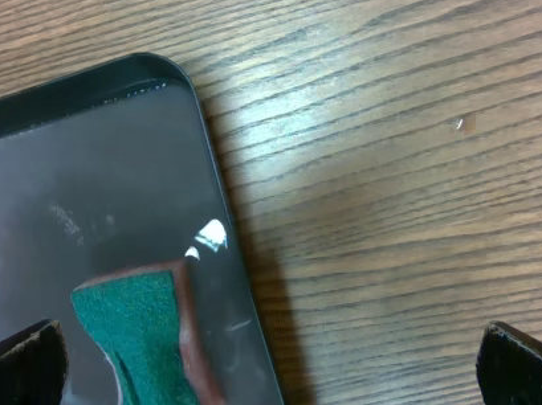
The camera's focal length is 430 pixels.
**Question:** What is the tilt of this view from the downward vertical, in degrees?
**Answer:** 9 degrees.

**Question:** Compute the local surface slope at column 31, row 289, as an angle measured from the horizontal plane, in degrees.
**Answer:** 1 degree.

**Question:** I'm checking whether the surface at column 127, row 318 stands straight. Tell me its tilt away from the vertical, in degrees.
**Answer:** 90 degrees.

